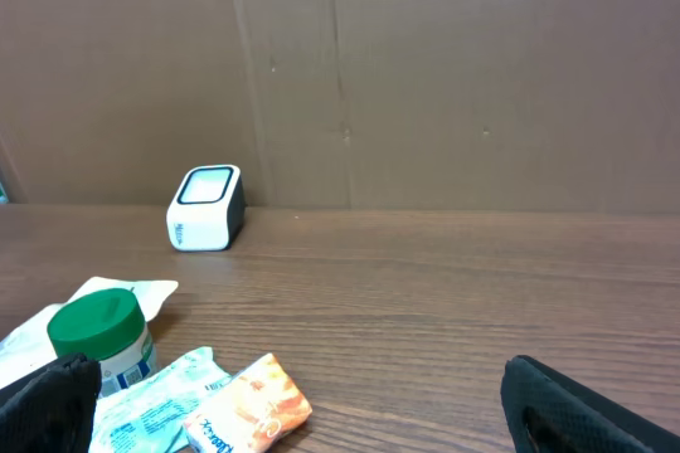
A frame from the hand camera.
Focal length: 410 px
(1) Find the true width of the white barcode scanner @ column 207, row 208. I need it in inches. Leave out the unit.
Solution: 4.4
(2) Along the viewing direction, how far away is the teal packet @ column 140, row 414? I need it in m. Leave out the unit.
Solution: 0.285
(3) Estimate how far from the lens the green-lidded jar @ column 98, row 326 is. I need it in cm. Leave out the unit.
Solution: 29.9
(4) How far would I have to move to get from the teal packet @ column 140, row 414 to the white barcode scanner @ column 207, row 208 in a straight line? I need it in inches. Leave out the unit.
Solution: 12.5
